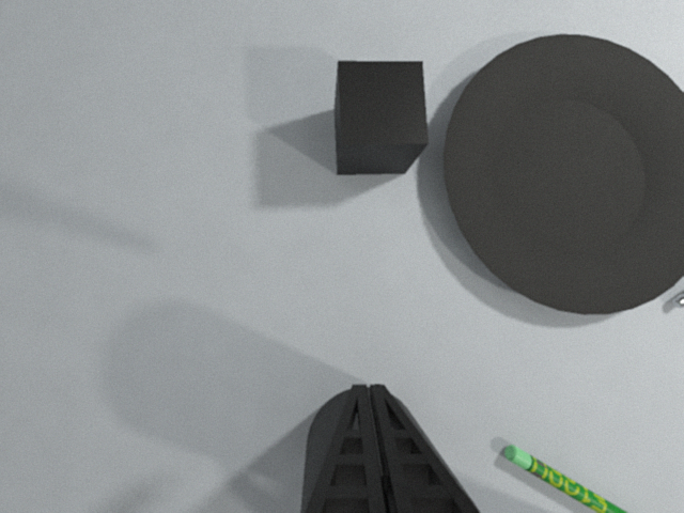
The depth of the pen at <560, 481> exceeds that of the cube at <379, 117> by 2.6 cm.
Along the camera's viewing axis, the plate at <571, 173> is 21.4 cm out.
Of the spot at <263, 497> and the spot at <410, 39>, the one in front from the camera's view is the spot at <263, 497>.
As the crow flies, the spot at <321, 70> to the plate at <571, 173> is 18.3 cm.
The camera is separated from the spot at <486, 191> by 20.3 cm.
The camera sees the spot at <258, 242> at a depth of 20.0 cm.
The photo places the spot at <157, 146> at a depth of 20.1 cm.
